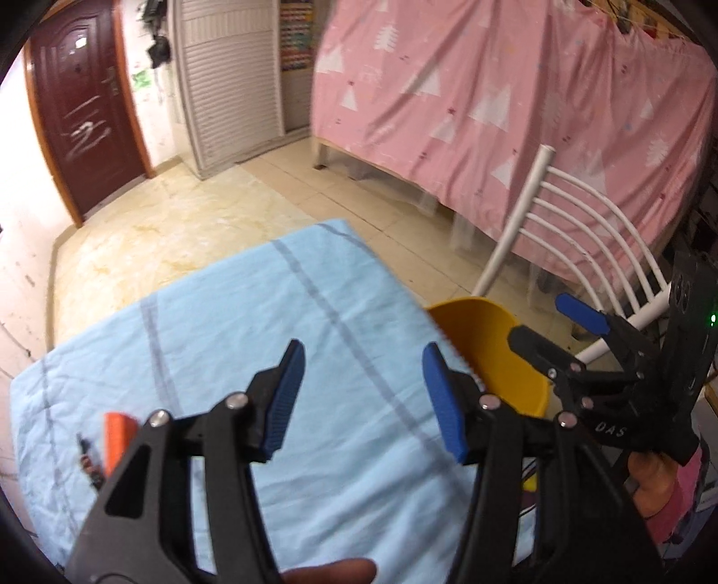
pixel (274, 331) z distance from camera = 23 centimetres
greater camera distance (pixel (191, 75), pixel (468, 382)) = pixel (191, 75)
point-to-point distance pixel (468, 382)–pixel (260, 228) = 150 centimetres
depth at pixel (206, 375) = 20 centimetres
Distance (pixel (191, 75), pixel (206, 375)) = 194 centimetres
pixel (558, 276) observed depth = 103 centimetres
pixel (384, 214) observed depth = 155 centimetres
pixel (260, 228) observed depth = 142 centimetres
